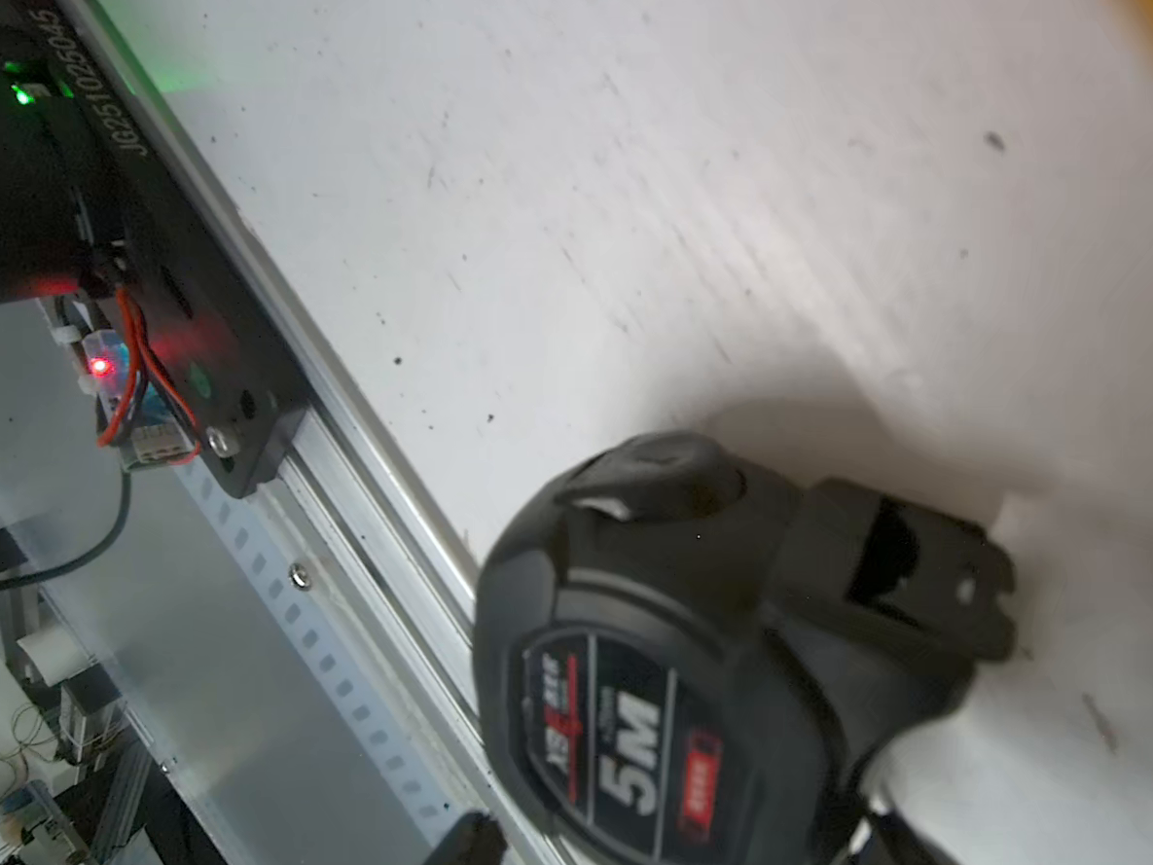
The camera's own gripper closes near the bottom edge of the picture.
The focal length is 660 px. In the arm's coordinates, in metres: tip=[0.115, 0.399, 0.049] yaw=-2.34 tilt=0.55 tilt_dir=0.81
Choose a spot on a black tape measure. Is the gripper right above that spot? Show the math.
Black tape measure: at (729, 624)
Spot straight below the gripper: (674, 845)
Gap right in the picture ≈ 0.005 m
Gap up in the picture ≈ 0.038 m
Picture right, in the arm's axes = (cos(yaw), sin(yaw)) = (cos(-2.34), sin(-2.34)) = (-0.696, -0.718)
Picture up, in the arm's axes = (-sin(yaw), cos(yaw)) = (0.718, -0.696)
Move = gap right × picture right + gap up × picture up = 0.005 × (-0.696, -0.718) + 0.038 × (0.718, -0.696) = (0.024, -0.030) m
Target = tip + move = (0.115, 0.399) + (0.024, -0.030) = (0.139, 0.369) m
Length of the move = √(0.024² + (-0.030)²) = 0.038 m
Lined up (within 0.02 m)? 0.038 ≥ 0.02, so no
